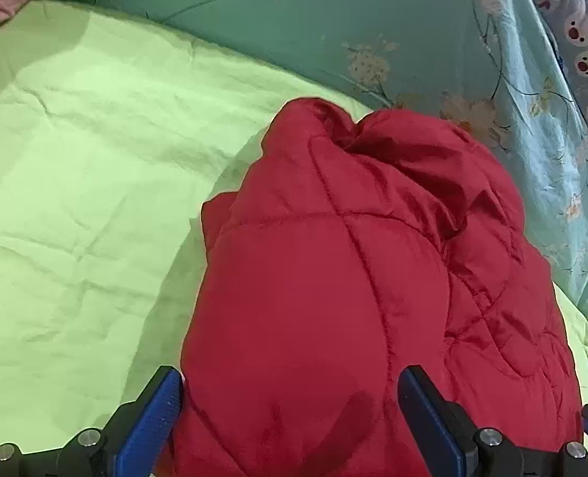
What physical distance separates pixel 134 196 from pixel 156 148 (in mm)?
51

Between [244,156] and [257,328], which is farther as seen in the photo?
[244,156]

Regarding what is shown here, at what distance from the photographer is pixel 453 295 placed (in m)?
0.195

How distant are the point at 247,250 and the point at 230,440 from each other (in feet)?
0.266

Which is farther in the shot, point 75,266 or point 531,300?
point 531,300

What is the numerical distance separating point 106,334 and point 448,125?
0.957 ft

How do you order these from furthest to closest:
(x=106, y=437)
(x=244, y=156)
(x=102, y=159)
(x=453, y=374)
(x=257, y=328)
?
(x=244, y=156) > (x=102, y=159) > (x=453, y=374) > (x=257, y=328) > (x=106, y=437)

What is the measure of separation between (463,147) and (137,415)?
0.271 meters

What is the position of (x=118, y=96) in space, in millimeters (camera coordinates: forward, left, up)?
(243, 152, 131)

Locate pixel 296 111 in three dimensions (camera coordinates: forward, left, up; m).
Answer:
(0.234, -0.002, 0.096)

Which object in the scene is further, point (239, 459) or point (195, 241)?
point (195, 241)

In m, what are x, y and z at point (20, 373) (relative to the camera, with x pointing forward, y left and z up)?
(0.119, 0.147, -0.066)

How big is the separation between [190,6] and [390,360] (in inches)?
15.14

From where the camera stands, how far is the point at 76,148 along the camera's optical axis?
0.207 m

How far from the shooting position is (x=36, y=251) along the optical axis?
15.9 cm

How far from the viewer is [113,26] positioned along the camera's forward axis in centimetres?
26.9

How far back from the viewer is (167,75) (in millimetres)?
281

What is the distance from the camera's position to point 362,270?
157 millimetres

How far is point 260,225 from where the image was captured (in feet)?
0.513

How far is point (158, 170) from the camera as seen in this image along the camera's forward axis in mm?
238

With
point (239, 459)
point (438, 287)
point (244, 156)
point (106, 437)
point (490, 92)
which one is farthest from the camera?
point (490, 92)

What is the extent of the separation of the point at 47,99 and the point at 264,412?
293mm

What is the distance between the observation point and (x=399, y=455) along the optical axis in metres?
0.114
